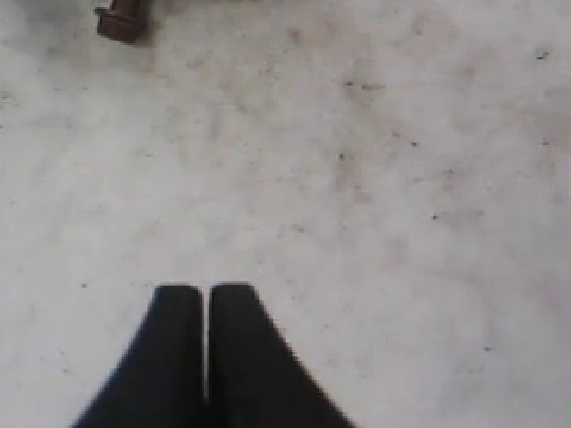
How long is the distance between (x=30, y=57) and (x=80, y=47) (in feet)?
0.076

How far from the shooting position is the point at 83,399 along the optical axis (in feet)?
1.036

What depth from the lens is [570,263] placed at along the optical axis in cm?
26.1

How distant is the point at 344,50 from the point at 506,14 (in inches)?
2.03

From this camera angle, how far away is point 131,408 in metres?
0.085

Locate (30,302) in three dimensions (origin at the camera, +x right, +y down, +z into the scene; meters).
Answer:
(-0.098, 0.034, 0.322)

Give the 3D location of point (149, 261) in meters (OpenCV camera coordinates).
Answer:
(-0.049, 0.017, 0.306)

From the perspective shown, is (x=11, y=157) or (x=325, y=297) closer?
(x=325, y=297)

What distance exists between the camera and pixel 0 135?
1.067 ft

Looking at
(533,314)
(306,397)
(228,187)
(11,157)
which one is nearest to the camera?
(306,397)

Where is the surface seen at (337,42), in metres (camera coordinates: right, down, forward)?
(0.018, -0.057, 0.281)

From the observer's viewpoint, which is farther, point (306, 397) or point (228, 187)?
point (228, 187)

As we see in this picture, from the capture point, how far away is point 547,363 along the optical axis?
265 mm

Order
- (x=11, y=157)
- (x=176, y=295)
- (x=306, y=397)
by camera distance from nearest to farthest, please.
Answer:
(x=306, y=397) → (x=176, y=295) → (x=11, y=157)

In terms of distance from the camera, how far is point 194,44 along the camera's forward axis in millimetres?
298

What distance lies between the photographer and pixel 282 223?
0.949ft

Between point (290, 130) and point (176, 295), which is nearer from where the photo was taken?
point (176, 295)

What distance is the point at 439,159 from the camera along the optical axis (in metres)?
0.272

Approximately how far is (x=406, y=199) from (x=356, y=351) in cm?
5.1

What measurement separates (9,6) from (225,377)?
0.271 metres

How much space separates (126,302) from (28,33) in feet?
0.367

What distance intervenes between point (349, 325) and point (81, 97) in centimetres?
12.9

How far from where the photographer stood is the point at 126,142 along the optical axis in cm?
30.7
